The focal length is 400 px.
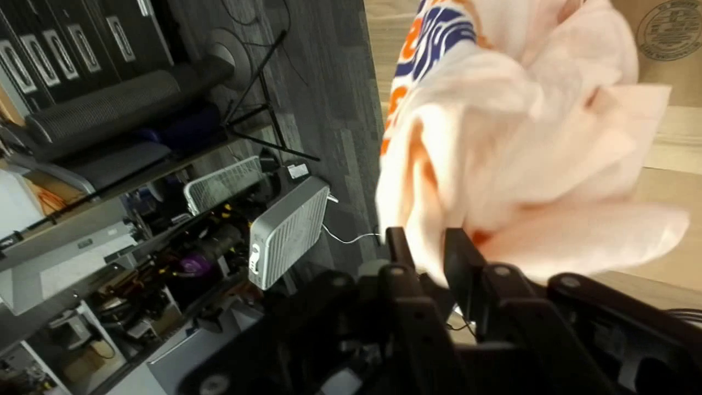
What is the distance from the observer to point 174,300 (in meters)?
3.04

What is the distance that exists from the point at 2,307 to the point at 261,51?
5.980 feet

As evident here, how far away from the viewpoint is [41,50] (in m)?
1.83

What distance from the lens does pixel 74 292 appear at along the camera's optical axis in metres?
2.27

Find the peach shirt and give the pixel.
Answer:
(521, 137)

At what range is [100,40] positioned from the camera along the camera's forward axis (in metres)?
1.99

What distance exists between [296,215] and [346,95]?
67.1cm

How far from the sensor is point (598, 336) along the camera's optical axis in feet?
0.36

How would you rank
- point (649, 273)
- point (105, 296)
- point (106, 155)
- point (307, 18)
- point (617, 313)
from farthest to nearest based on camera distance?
point (105, 296) → point (106, 155) → point (307, 18) → point (649, 273) → point (617, 313)

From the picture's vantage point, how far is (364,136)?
1918 mm

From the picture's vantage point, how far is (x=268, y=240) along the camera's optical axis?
1938mm

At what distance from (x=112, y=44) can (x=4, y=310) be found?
4.742 feet

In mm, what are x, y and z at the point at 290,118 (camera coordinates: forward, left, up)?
(2137, 329, 429)

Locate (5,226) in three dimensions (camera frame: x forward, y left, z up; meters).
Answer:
(2.061, 1.775, -0.138)

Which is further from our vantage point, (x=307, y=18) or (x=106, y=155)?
(x=106, y=155)

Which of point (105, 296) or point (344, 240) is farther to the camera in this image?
point (105, 296)

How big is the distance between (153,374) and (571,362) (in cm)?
306.6

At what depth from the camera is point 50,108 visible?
1.73 metres
